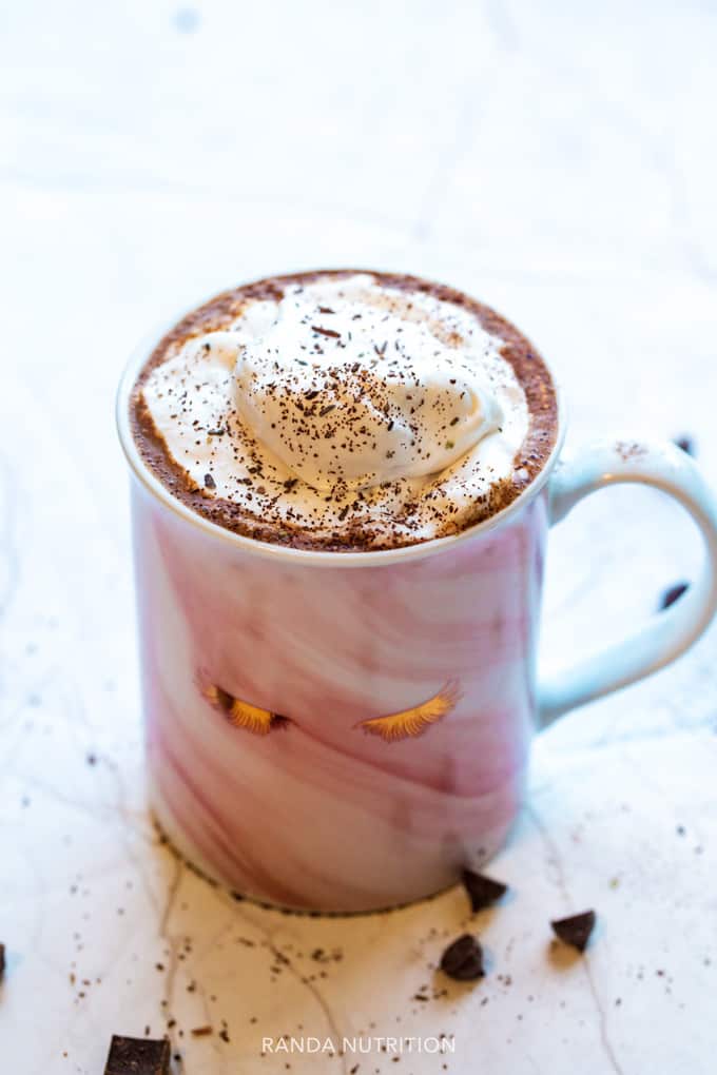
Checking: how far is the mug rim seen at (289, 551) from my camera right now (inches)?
about 13.9 inches
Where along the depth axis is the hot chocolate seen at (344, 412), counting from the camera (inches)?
about 14.3 inches
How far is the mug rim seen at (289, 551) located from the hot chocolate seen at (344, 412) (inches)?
about 1.1 inches
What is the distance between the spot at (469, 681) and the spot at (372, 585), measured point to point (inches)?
about 1.5 inches
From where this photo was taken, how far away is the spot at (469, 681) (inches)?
about 15.2 inches
